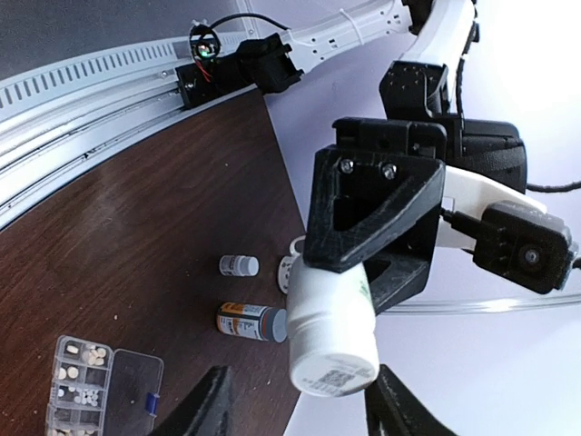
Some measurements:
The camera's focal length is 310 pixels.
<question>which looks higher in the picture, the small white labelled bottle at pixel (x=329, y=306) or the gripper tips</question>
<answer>The small white labelled bottle at pixel (x=329, y=306).</answer>
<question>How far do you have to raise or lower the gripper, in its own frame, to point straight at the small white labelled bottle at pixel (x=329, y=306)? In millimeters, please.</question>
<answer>Up: 28 millimeters.</answer>
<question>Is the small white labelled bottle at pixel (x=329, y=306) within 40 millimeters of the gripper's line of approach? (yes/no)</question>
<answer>Yes.</answer>
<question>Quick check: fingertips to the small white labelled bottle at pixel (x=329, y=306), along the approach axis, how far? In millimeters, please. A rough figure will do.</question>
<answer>Approx. 7 millimeters.</answer>
